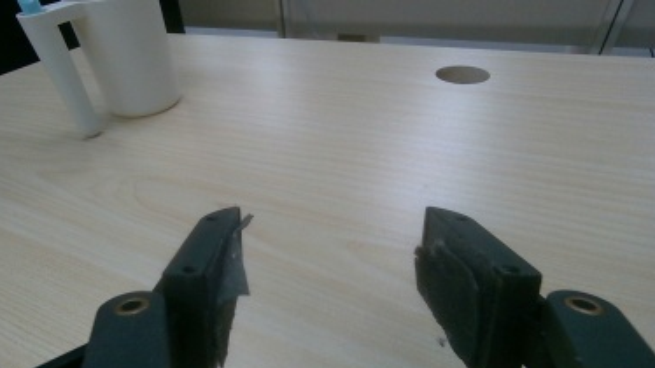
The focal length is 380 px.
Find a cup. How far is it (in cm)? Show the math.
Location: (128, 53)
Endpoints: (47, 72), (165, 28)
Size in the image = √((165 − 47)² + (72 − 28)²) = 126 px
True size ≈ 9.9 cm
Distance = focal length × true size / size in the image = 380 × 9.9 / 126 = 29.9 cm
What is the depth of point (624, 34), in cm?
117.9
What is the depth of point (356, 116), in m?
0.323
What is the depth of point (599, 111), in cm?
29.7
